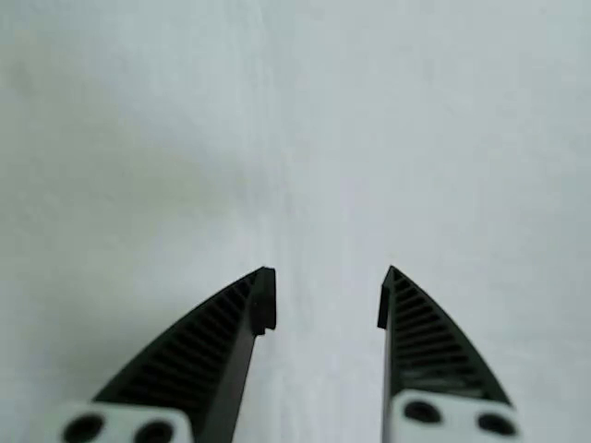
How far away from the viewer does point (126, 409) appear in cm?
7.5

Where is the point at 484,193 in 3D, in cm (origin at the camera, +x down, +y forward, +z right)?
(-1.3, 18.4, 8.3)

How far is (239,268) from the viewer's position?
0.652 feet

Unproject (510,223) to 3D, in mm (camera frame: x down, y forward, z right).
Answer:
(1, 184, 94)

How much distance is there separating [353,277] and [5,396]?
19.5 cm

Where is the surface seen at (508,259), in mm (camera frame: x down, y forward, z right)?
(17, 187, 95)

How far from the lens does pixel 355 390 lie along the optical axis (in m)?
0.202

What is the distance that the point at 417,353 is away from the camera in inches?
3.60

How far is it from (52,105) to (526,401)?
262 mm

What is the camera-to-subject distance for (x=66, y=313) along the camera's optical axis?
21.1 centimetres

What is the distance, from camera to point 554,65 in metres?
0.174

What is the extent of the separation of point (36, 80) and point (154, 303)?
0.391 ft

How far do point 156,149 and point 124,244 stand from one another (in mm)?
49

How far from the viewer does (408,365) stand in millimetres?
88

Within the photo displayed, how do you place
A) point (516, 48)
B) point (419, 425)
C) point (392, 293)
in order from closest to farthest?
point (419, 425) → point (392, 293) → point (516, 48)

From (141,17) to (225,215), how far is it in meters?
0.096

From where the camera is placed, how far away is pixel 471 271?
0.620 feet

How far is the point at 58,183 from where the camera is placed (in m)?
0.202

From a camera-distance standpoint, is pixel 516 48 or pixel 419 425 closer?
pixel 419 425

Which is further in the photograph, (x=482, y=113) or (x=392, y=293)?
(x=482, y=113)

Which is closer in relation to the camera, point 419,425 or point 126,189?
point 419,425

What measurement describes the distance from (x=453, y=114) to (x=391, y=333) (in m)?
0.119

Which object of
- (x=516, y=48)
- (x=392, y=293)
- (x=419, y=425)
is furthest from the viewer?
(x=516, y=48)
